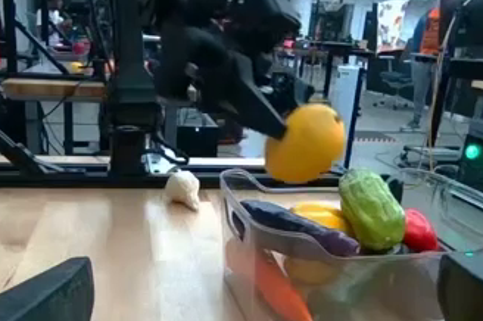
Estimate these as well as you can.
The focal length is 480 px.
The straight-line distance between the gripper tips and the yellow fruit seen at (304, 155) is 0.292 metres.
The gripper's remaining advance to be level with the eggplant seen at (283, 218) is 0.305 metres.
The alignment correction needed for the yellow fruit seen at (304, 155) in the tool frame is 0.064 metres right and 0.043 metres down.
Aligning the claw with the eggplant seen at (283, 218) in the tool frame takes 0.053 metres right and 0.108 metres down.
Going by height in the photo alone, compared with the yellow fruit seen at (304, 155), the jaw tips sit lower.
